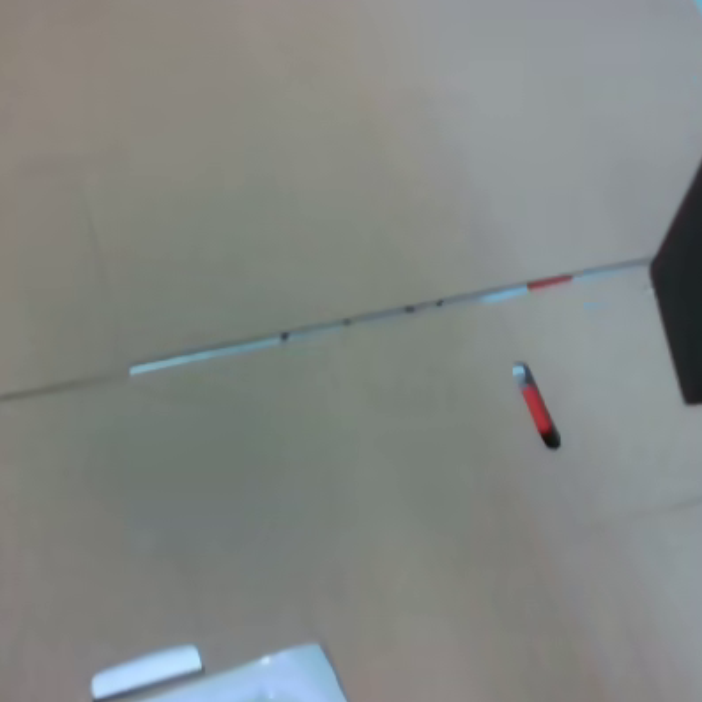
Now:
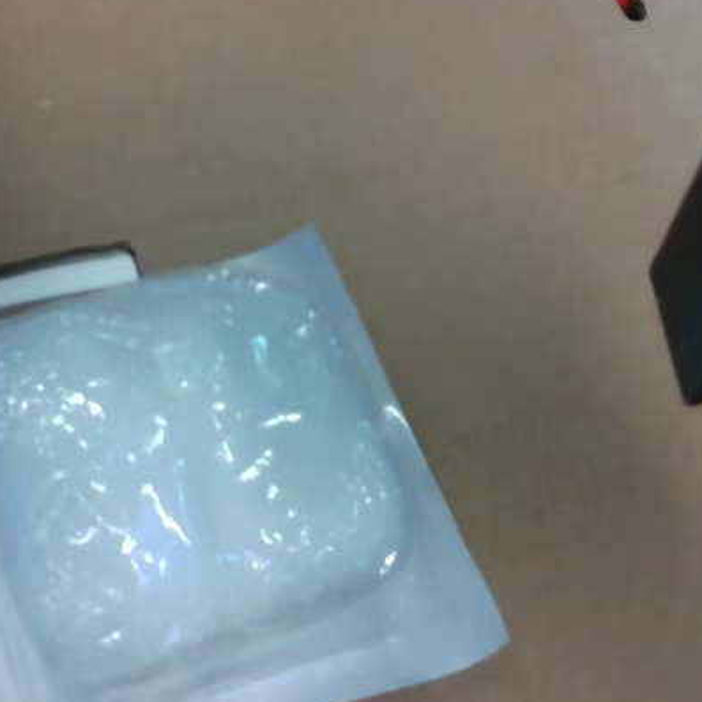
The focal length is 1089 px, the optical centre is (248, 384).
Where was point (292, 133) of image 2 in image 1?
[306, 549]
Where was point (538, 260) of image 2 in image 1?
[472, 647]
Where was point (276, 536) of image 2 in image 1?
out of view
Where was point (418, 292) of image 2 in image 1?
[388, 674]
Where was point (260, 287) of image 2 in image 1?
out of view
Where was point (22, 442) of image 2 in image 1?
out of view
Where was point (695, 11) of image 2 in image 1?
[596, 437]
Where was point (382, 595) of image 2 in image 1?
out of view
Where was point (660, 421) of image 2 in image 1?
out of view
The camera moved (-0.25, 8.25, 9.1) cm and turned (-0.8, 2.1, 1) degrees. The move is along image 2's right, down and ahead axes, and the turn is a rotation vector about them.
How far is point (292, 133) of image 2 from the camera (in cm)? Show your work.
Match in image 1: (306, 549)
Lens distortion: small
With the camera's turn undone = (306, 549) rotated by (0.8, -2.1, -1) degrees = (269, 533)
Parallax in y = 533 - 133 = 400 px
Pixels from centre = 533 - 384 = 149 px
Depth = (focal length * move down - pixels from centre * move ahead) / parallax = (1089 * 8.25 - 149 * 9.1) / 400 = (8984.25 - 1355.9) / 400 = 7628.35 / 400 = 19.1 cm
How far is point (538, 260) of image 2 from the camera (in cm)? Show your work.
Match in image 1: (472, 647)
Lens distortion: small
With the camera's turn undone = (472, 647) rotated by (0.8, -2.1, -1) degrees = (434, 626)
Parallax in y = 626 - 260 = 366 px
Pixels from centre = 626 - 384 = 242 px
Depth = (focal length * move down - pixels from centre * move ahead) / parallax = (1089 * 8.25 - 242 * 9.1) / 366 = (8984.25 - 2202.2) / 366 = 6782.05 / 366 = 18.5 cm
